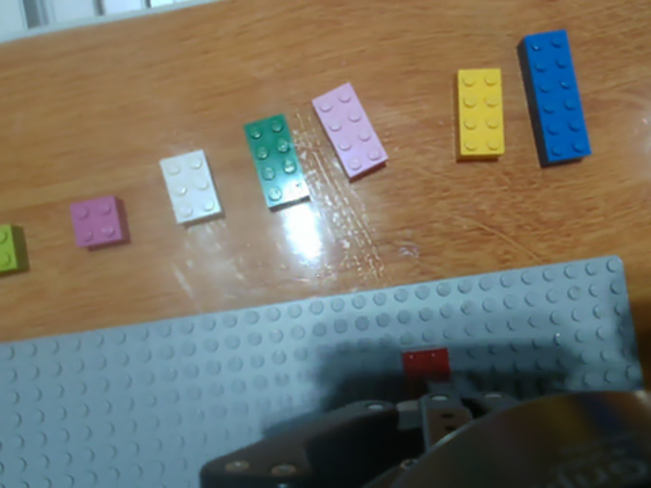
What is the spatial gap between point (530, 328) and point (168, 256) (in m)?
0.138

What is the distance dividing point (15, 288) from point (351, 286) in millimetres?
124

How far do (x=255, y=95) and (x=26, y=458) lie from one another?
15.6cm

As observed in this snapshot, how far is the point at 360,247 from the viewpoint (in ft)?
0.760

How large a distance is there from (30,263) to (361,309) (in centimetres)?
12.3

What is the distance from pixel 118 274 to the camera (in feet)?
0.754

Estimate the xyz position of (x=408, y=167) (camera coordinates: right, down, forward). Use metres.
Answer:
(0.032, -0.029, 0.234)

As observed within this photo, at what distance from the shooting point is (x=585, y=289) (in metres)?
0.230

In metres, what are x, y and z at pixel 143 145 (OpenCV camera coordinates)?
(-0.069, -0.037, 0.234)

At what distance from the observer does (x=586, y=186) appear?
234mm

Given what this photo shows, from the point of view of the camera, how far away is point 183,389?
0.224m

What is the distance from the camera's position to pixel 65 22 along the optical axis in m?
0.240

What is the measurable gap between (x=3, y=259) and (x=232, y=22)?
0.121 m

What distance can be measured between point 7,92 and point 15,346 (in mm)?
95

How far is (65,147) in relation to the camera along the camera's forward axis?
0.234m

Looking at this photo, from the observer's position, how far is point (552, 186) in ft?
0.768

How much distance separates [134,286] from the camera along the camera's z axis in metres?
0.230

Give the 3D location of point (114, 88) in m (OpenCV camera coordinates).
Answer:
(-0.080, -0.059, 0.236)
